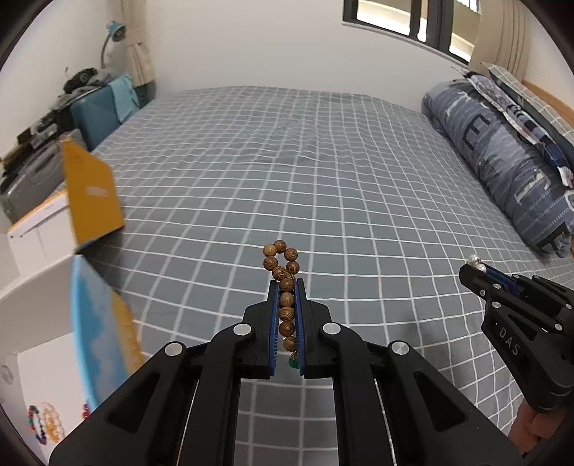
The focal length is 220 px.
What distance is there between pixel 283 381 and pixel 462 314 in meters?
0.275

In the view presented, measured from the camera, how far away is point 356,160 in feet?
1.781

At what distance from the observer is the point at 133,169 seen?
47.6 centimetres

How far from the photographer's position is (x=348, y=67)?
0.764 metres

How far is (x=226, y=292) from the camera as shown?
26.2 centimetres

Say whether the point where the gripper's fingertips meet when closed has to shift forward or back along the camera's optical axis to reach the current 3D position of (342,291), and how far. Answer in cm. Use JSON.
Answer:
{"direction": "forward", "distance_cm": 13.9}

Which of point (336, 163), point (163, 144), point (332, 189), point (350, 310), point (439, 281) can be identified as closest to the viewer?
point (350, 310)

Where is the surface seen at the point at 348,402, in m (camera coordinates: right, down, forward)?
(0.015, 0.041, 0.041)

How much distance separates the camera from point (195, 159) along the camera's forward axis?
0.506 m

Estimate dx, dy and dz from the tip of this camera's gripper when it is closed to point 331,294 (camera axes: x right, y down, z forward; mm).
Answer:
(58, 39, 136)

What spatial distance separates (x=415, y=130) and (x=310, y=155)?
549 millimetres

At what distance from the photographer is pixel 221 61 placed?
77.7cm

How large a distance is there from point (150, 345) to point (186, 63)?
119.1cm

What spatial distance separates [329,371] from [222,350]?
0.035 metres

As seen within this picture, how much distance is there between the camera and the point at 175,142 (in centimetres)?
57.8

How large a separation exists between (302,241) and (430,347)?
242 mm

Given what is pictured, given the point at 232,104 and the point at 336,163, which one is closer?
the point at 336,163

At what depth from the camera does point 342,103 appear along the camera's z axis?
2.622 feet

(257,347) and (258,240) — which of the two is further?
(258,240)

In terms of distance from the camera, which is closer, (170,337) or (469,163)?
(170,337)

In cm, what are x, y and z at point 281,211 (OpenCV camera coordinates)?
(-0.7, -4.2, 37.8)

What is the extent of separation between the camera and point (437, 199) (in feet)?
1.478

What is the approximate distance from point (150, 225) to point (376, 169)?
0.531m

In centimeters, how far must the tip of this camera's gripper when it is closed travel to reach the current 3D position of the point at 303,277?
15.6

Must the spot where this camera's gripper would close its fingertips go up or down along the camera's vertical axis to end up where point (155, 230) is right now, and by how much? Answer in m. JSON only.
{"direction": "up", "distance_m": 0.043}

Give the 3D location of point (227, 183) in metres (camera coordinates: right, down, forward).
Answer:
(-0.118, -0.106, 0.433)

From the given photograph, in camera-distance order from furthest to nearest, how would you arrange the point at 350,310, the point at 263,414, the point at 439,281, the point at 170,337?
the point at 439,281 → the point at 350,310 → the point at 170,337 → the point at 263,414
